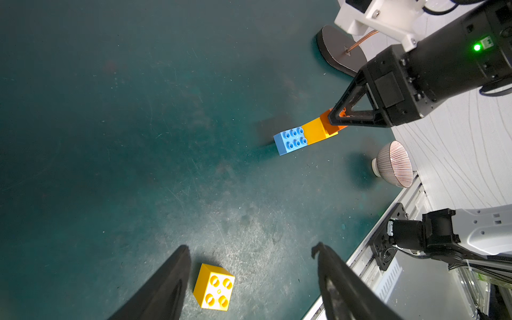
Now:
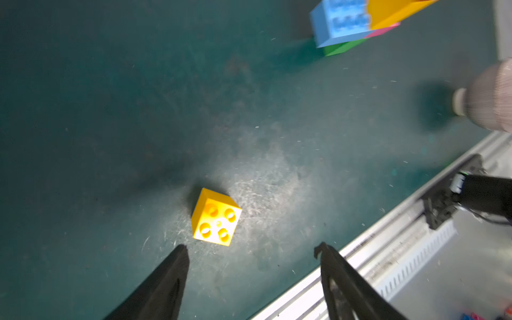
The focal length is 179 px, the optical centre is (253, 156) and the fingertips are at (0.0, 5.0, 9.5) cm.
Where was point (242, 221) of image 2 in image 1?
[234, 288]
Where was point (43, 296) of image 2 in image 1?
out of view
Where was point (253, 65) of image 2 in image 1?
[234, 165]
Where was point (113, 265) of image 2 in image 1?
out of view
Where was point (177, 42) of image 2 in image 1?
[184, 157]
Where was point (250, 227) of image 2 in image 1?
[240, 293]
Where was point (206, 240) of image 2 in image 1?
[211, 308]
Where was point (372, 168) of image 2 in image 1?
[327, 226]
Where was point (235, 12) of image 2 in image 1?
[221, 133]
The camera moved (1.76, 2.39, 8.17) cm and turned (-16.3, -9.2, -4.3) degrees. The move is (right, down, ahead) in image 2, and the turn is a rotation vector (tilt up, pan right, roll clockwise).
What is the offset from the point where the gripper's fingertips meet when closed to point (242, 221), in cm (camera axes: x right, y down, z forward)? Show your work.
Match in image 1: (234, 288)
Lens distortion: small
Corrected for the turn = (234, 288) rotated by (16.3, 9.2, 4.3) degrees = (257, 220)
Disparity in x = 257 - 242 = 15 px
Pixels from centre = 257 - 253 = 4 px
Depth = (focal length × move right - pixels from centre × move ahead) / disparity = (179 × 1.76 - 4 × 8.17) / 15 = (315.04 - 32.68) / 15 = 282.36 / 15 = 18.8 cm
Right of the camera ≈ -1.2 cm
Down from the camera ≈ 6.4 cm
Offset = (right, down, depth) - fingertips = (-1.2, 6.4, 18.8) - (0.0, 5.0, 9.5) = (-1.2, 1.4, 9.3) cm
Between the fingers? no
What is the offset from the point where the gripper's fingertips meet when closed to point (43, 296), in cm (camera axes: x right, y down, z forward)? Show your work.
Match in image 1: out of view, so can't triangulate
Depth ≈ 13.8 cm
Right of the camera ≈ -16.2 cm
Down from the camera ≈ 10.2 cm
Offset = (right, down, depth) - fingertips = (-16.2, 10.2, 13.8) - (0.0, 5.0, 9.5) = (-16.2, 5.2, 4.3) cm
Between the fingers? no
